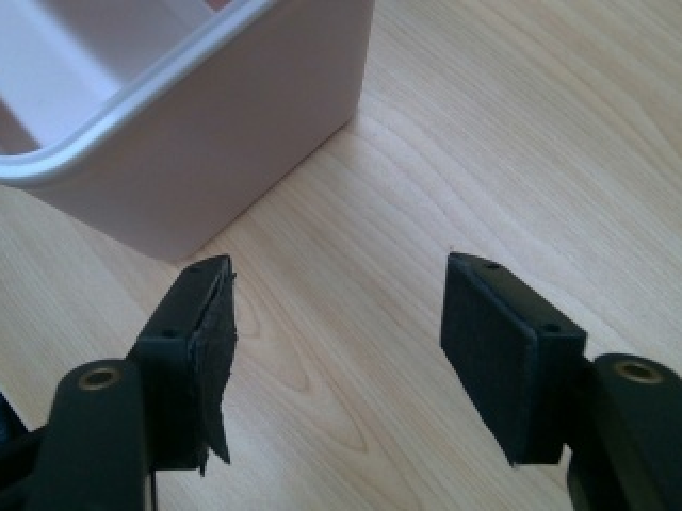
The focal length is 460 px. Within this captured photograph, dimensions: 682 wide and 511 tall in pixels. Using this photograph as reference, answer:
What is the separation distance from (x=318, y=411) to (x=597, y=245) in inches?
6.47

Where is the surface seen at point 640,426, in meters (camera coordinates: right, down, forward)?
(0.036, 0.021, 0.059)

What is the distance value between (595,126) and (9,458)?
28.9 cm

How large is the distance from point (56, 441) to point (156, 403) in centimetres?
1.8

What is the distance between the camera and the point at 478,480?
0.725 ft

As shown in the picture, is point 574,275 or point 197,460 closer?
point 197,460

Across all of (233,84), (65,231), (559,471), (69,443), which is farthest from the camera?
(65,231)

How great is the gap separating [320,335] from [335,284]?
2.7 cm

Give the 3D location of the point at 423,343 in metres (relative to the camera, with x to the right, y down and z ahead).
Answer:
(0.040, 0.044, 0.234)

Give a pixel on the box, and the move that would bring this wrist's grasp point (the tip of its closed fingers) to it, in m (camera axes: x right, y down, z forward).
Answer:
(203, 160), offset (-0.051, -0.044, 0.057)

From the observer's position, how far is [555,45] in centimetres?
27.2

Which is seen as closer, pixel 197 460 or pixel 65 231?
pixel 197 460

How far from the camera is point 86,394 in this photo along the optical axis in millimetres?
60

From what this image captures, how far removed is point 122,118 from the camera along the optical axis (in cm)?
11.9

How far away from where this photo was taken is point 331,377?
22.9 cm

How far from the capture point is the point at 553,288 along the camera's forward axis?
24.1 centimetres

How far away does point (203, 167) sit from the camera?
0.570ft

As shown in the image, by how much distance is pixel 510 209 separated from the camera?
0.250m
